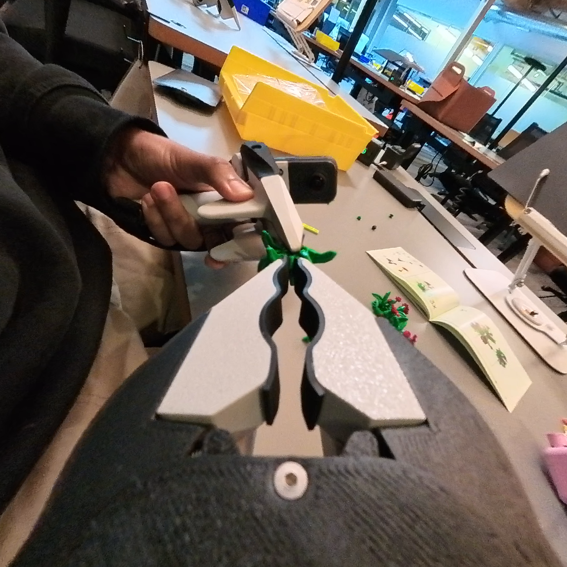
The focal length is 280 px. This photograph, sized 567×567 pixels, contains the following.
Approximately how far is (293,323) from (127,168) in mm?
198

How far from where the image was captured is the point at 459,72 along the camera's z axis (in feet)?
6.352

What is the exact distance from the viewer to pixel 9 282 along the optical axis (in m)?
0.138

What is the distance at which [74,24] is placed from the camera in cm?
87.8

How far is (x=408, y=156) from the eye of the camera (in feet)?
2.732

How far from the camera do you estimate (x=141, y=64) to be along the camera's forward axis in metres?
0.661

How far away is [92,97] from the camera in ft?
0.804

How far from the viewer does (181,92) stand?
522 millimetres

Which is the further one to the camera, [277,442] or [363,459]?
[277,442]

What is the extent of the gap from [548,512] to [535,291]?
3.313m

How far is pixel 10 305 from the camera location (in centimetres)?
13.5

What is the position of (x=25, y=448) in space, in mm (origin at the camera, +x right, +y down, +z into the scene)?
(-127, 82, 144)

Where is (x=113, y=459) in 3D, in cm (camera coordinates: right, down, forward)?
(-3.3, 3.5, 5.7)

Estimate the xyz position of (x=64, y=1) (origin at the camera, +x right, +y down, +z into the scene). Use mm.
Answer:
(-541, -699, 734)

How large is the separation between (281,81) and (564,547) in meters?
0.814

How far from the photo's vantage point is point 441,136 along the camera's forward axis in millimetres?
2096

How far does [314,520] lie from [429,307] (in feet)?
1.270

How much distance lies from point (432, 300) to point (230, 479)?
0.406 metres

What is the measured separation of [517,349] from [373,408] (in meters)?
0.498

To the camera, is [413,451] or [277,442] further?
[277,442]
